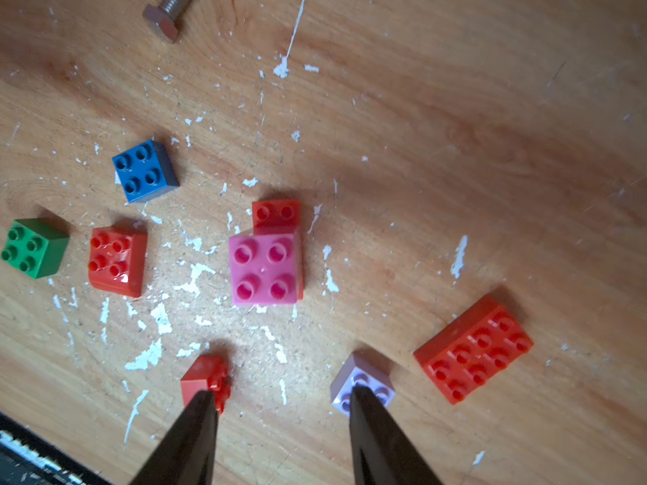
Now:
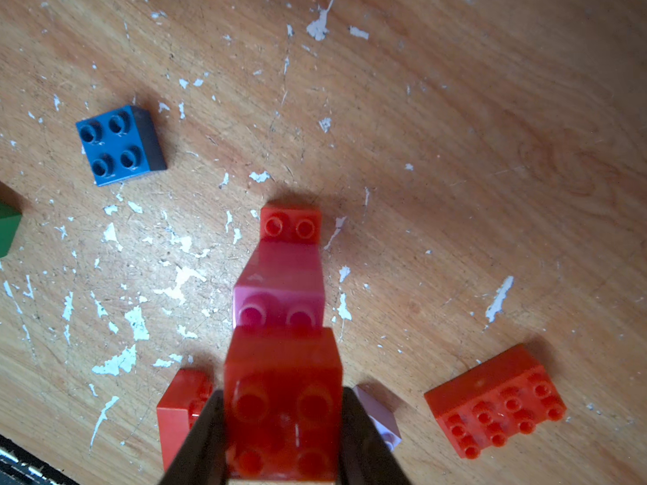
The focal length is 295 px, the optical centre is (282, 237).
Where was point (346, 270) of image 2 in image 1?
[327, 249]
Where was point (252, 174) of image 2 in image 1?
[245, 181]
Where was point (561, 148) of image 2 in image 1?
[480, 127]
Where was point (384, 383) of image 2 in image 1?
[376, 347]
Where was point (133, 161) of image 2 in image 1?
[154, 179]
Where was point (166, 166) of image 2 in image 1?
[178, 184]
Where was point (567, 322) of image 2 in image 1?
[522, 270]
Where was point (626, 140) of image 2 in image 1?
[529, 114]
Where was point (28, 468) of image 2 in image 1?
[69, 476]
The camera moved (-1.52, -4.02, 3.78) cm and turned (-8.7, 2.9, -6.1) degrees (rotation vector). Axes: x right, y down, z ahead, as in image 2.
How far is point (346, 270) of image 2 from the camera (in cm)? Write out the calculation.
Same point in image 1: (327, 249)
Lens distortion: small
Without the rotation = (327, 249) rotated by (8.7, -2.9, 6.1) degrees = (313, 208)
Disparity in y = 208 − 270 = -62 px
Pixels from centre = 208 − 237 = -29 px
Depth = (focal length × move down − pixels from centre × move ahead) / disparity = (295 × (-4.02) − (-29) × 3.78) / (-62) = (-1185.9 − (-109.62)) / (-62) = -1076.28 / (-62) = 17.4 cm
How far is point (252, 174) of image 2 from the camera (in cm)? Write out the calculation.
Same point in image 1: (245, 181)
Lens distortion: small
Without the rotation = (245, 181) rotated by (8.7, -2.9, 6.1) degrees = (237, 128)
Disparity in y = 128 − 174 = -46 px
Pixels from centre = 128 − 237 = -109 px
Depth = (focal length × move down − pixels from centre × move ahead) / disparity = (295 × (-4.02) − (-109) × 3.78) / (-46) = (-1185.9 − (-412.02)) / (-46) = -773.88 / (-46) = 16.8 cm
